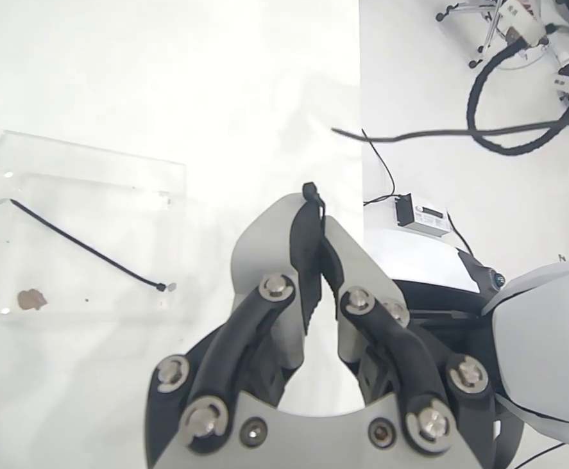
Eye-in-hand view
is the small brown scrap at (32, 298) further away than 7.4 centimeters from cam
Yep.
